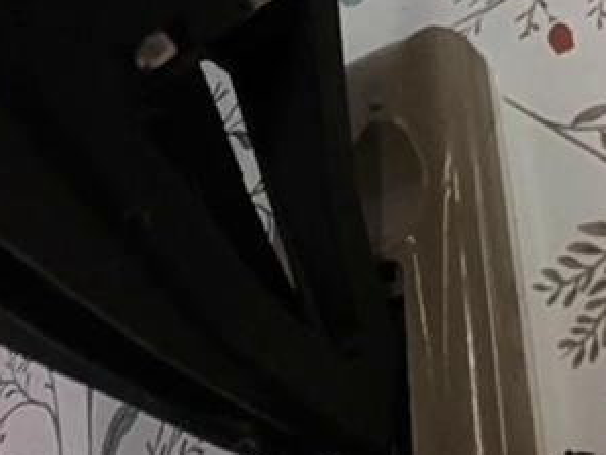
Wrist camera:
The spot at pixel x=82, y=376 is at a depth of 0.087 m.
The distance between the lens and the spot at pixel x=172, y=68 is 0.072 m.
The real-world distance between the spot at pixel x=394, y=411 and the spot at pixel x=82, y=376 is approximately 0.044 m.
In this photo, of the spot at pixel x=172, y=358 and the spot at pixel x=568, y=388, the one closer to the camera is the spot at pixel x=172, y=358.
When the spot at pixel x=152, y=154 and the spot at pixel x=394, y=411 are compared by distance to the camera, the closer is the spot at pixel x=152, y=154.
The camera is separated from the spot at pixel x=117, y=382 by 0.087 m.
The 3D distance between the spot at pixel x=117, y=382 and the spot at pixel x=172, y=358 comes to 0.015 m.
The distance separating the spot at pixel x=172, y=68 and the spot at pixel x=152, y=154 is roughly 0.011 m.
